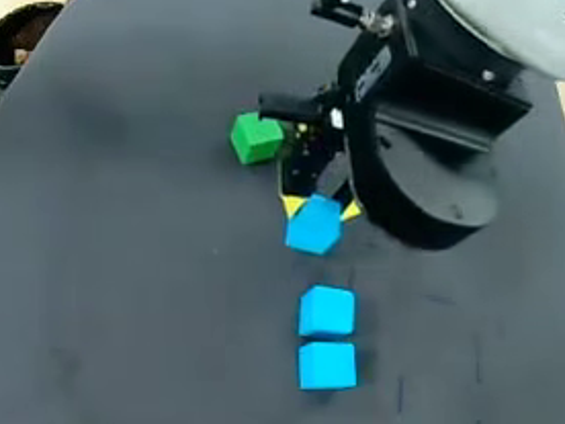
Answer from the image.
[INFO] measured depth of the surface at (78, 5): 38.4 centimetres
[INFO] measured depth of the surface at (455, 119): 18.0 centimetres
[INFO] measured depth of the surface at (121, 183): 32.0 centimetres
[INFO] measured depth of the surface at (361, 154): 18.2 centimetres
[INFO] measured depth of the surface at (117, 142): 33.3 centimetres
